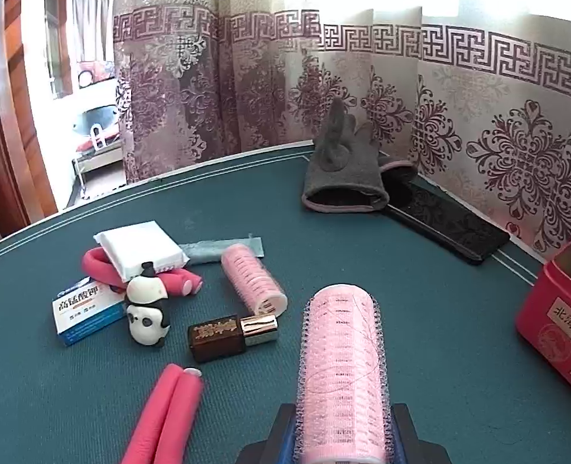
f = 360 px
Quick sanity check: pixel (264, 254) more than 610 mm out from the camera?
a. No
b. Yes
a. No
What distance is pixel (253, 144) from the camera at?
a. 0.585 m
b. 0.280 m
a. 0.585 m
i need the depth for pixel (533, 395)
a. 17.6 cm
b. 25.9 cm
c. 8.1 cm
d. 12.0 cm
a. 17.6 cm
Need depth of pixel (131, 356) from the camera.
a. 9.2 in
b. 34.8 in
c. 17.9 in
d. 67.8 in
a. 9.2 in
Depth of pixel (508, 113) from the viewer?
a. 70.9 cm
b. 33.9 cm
b. 33.9 cm
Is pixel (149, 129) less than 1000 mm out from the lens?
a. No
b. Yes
b. Yes
